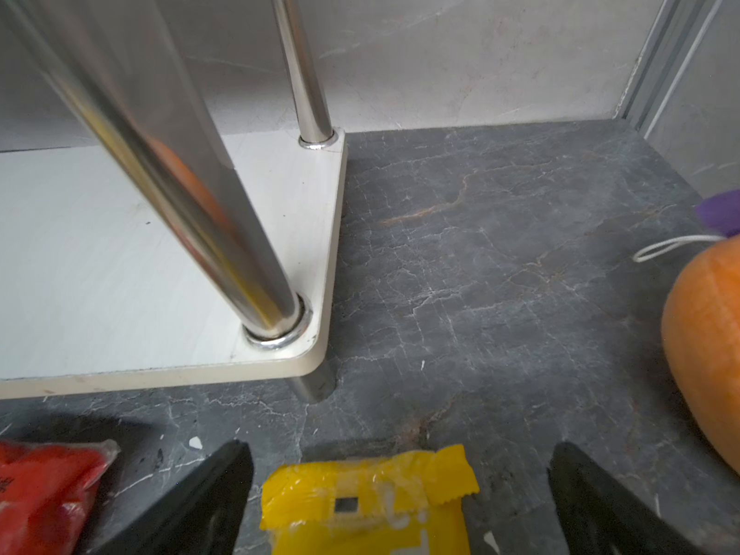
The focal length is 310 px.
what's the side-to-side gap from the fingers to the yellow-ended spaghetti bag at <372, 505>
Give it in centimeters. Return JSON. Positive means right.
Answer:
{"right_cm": -1}
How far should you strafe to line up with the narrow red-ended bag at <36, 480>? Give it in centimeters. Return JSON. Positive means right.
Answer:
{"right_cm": -16}
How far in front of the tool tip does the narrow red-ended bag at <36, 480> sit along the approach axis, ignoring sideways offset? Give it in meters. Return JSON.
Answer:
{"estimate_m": 0.02}
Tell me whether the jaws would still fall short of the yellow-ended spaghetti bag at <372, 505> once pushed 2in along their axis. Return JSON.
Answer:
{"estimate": false}
